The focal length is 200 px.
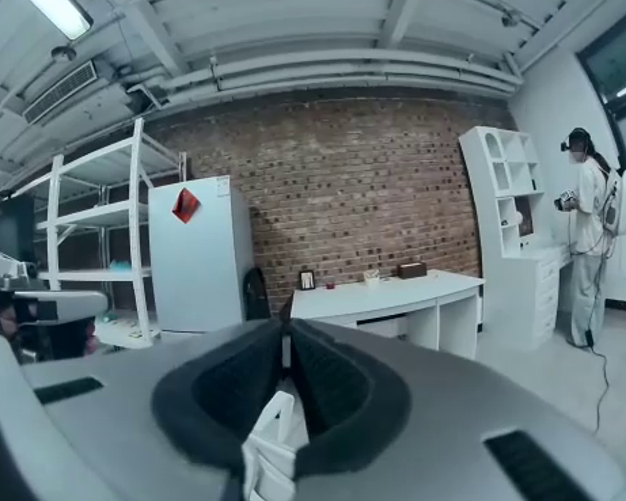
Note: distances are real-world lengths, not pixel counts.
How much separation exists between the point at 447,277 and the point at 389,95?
1694 millimetres

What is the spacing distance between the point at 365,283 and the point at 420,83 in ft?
6.662

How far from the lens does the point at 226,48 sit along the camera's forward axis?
1165 mm

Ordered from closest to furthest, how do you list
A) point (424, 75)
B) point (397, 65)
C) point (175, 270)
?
point (175, 270)
point (397, 65)
point (424, 75)

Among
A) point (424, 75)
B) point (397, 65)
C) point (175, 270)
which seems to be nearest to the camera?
point (175, 270)

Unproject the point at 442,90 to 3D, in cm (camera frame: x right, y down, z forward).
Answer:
(147.2, -165.0, 166.0)

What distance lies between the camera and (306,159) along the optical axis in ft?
5.175

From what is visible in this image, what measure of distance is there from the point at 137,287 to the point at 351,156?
1.785 meters

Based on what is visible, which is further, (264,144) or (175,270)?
(264,144)

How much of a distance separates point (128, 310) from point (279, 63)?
247.9 cm

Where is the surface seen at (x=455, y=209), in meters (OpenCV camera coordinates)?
(1.323, -0.334, 1.706)

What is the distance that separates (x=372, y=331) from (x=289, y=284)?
746mm

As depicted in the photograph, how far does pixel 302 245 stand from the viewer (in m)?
1.611

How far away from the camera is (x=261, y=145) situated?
1539 mm

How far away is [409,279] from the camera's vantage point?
4.984 ft

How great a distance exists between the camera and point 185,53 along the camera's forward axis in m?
1.073

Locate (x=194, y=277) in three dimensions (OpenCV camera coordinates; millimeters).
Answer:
(-607, 157, 961)

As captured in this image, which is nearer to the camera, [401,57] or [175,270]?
[175,270]

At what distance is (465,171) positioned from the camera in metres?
1.698

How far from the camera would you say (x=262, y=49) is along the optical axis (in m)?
1.272

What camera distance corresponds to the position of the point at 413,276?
59.63 inches

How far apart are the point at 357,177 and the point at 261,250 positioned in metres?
0.992
